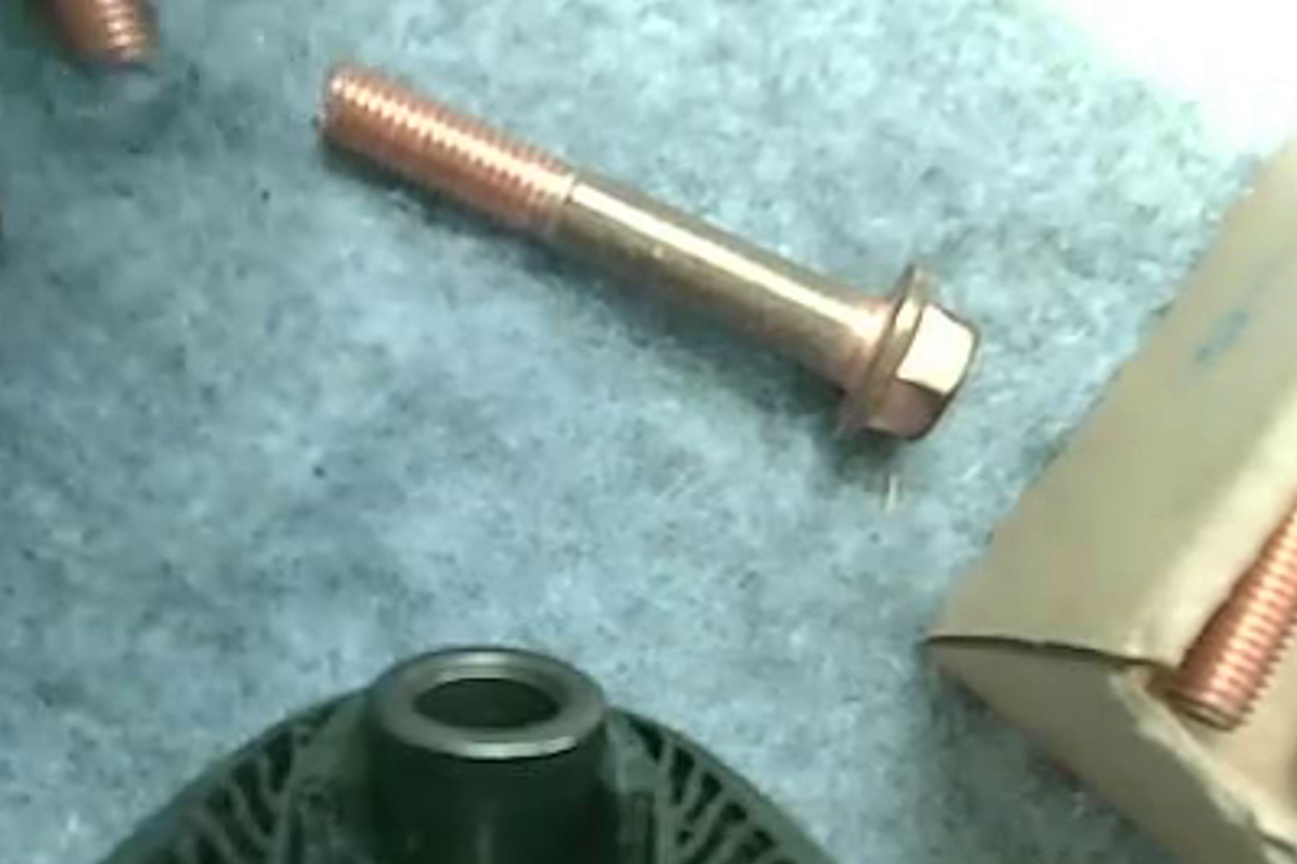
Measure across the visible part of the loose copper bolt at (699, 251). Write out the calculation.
Real size ≈ 7.4 cm
Opposite edges: (349, 66), (960, 389)
Size in the image = √((960 - 349)² + (389 - 66)²) = 691 px
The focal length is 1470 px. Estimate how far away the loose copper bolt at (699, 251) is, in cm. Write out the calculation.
Distance = focal length × real size / size in the image = 1470 × 7.4 / 691 = 15.7 cm
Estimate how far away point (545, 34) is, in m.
0.17
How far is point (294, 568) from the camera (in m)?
0.16
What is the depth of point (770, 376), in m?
0.16
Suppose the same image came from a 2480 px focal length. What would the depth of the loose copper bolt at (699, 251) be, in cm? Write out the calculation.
Distance = focal length × real size / size in the image = 2480 × 7.4 / 691 = 26.6 cm
